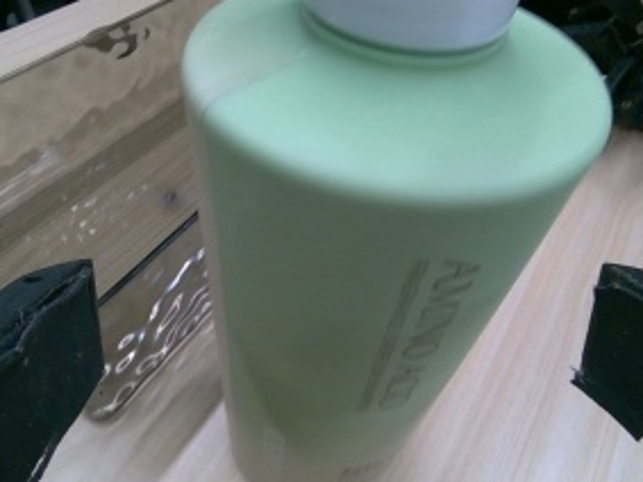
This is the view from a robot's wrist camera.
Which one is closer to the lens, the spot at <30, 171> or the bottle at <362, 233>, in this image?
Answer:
bottle
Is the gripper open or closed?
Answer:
Open
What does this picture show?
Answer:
A pale green bottle with a grey neck and "AMINO ACID" printed on it stands on a light wood-grain surface between two dark gripper fingers, with a clear, shiny plastic-like object to its left.
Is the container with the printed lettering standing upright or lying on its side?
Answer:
Standing upright
